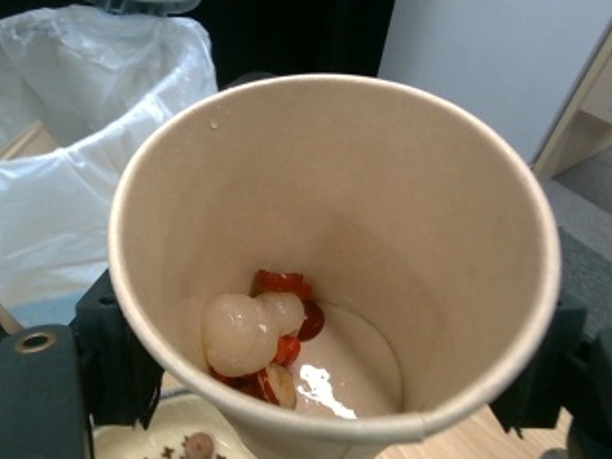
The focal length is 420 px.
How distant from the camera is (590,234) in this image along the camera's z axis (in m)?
1.394

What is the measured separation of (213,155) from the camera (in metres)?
0.097

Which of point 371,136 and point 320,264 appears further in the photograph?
point 320,264

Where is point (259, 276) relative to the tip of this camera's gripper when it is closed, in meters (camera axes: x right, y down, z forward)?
(-0.017, 0.011, 0.041)

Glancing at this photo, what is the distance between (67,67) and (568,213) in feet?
5.104

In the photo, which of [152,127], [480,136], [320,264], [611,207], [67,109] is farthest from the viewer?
[611,207]

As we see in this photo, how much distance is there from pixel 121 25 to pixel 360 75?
1.353 meters

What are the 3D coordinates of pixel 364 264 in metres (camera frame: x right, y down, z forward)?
(0.020, 0.012, 0.147)

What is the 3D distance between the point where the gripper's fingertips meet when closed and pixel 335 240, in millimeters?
36

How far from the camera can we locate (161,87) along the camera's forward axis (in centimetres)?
25.5

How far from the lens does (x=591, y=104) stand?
4.167ft

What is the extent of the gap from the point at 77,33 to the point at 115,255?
0.359 metres

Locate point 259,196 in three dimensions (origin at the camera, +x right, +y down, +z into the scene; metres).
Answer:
(-0.014, -0.010, 0.125)

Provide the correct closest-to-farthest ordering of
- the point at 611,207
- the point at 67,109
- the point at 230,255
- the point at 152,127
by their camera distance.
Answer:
the point at 230,255
the point at 152,127
the point at 67,109
the point at 611,207

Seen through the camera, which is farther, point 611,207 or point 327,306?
point 611,207

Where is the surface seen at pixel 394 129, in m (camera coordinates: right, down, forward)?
(0.020, -0.023, 0.098)

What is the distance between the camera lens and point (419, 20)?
157.2 cm

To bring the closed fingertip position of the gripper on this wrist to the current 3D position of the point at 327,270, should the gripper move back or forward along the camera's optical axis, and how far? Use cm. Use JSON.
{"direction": "forward", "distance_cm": 4.9}

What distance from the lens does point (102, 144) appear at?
0.717 ft

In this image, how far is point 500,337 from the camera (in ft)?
0.234

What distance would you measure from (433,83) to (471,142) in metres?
1.721

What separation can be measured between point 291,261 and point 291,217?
0.026m

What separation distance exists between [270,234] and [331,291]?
0.040m

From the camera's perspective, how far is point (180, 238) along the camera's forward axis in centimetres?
9.5

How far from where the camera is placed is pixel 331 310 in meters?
0.167

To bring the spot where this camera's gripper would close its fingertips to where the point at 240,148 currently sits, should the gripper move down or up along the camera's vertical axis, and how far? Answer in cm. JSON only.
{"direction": "up", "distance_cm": 2.7}
